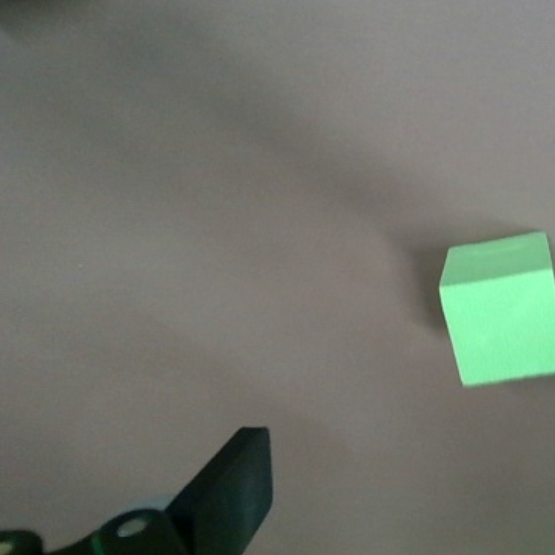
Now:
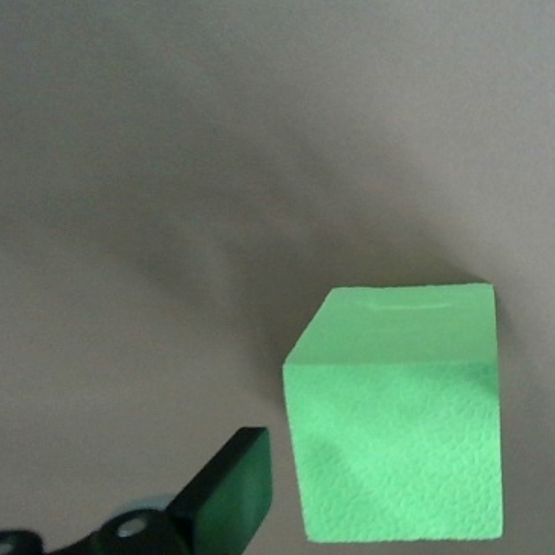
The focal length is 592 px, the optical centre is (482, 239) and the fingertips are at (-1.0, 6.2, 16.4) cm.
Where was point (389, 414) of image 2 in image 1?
[498, 306]
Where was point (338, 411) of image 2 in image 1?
[470, 308]
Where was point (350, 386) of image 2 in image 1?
[475, 294]
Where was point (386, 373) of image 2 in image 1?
[493, 284]
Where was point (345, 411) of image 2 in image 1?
[474, 307]
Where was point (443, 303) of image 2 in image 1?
[516, 246]
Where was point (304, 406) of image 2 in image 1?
[452, 307]
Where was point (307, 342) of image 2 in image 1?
[447, 275]
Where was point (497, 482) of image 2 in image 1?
out of view
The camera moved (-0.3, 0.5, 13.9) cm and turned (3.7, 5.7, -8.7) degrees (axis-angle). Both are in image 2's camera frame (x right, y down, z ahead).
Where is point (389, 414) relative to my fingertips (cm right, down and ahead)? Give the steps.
Same point in image 1: (498, 306)
Lens distortion: small
Corrected for the turn = (498, 306) rotated by (-3.7, -5.7, 8.7) degrees = (426, 342)
Parallax in y = 342 - 414 = -72 px
Pixels from centre = 342 - 239 = 103 px
Depth = (focal length * move down - pixels from centre * move ahead) / parallax = (592 * 0.5 - 103 * 13.9) / (-72) = (296 - 1431.7) / (-72) = -1135.7 / (-72) = 15.8 cm
Right of the camera = (x - centre x) * depth / focal length = (389 - 482) * 15.8 / 592 = -2.5 cm
Down from the camera = (y - centre y) * depth / focal length = (414 - 239) * 15.8 / 592 = 4.7 cm
From the fingertips = (right, down, depth) - fingertips = (-2.5, 4.7, 15.8) - (-1.0, 6.2, 16.4) = (-1.5, -1.5, -0.6) cm
Between the fingers? maybe
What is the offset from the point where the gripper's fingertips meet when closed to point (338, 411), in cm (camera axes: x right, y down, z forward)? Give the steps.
Same point in image 1: (470, 308)
Lens distortion: small
Corrected for the turn = (470, 308) rotated by (-3.7, -5.7, 8.7) degrees = (397, 341)
Parallax in y = 341 - 411 = -70 px
Pixels from centre = 341 - 239 = 102 px
Depth = (focal length * move down - pixels from centre * move ahead) / parallax = (592 * 0.5 - 102 * 13.9) / (-70) = (296 - 1417.8) / (-70) = -1121.8 / (-70) = 16.0 cm
Right of the camera = (x - centre x) * depth / focal length = (338 - 482) * 16.0 / 592 = -3.9 cm
Down from the camera = (y - centre y) * depth / focal length = (411 - 239) * 16.0 / 592 = 4.6 cm
From the fingertips = (right, down, depth) - fingertips = (-3.9, 4.6, 16.0) - (-1.0, 6.2, 16.4) = (-2.9, -1.6, -0.4) cm
Between the fingers? maybe
